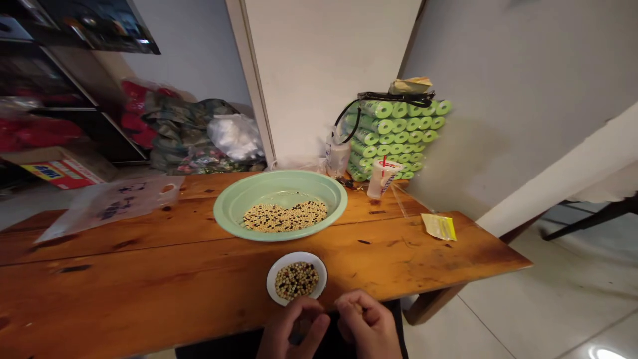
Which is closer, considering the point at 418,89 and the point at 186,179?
the point at 418,89

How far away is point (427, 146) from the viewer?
637 mm

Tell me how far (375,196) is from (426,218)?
0.180 meters

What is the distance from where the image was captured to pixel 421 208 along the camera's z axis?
56.0 centimetres

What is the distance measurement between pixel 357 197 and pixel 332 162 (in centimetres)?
21.8

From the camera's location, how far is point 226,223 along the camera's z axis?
0.343 metres

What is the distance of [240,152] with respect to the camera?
3.369 feet

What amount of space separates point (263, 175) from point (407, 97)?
540 millimetres

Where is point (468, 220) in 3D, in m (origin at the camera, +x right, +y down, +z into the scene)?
(0.470, 0.170, 0.511)

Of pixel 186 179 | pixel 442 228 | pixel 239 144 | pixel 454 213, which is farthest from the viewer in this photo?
pixel 239 144

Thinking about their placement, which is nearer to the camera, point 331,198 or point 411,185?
point 331,198

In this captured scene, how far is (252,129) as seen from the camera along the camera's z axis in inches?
39.86

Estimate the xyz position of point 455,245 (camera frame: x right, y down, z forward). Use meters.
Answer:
(0.356, 0.229, 0.423)

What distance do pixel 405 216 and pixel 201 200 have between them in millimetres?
710

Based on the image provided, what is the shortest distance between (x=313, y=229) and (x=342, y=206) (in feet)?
0.366

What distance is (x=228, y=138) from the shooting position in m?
0.967

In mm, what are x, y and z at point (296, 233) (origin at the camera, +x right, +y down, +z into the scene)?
(-56, 145, 332)

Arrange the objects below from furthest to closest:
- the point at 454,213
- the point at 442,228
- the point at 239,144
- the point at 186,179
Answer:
the point at 239,144, the point at 186,179, the point at 454,213, the point at 442,228

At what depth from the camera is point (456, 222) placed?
504 mm

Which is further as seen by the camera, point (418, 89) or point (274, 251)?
point (418, 89)

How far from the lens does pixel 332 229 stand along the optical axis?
1.479 feet

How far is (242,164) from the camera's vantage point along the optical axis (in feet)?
3.847

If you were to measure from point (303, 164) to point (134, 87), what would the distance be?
65.08 inches
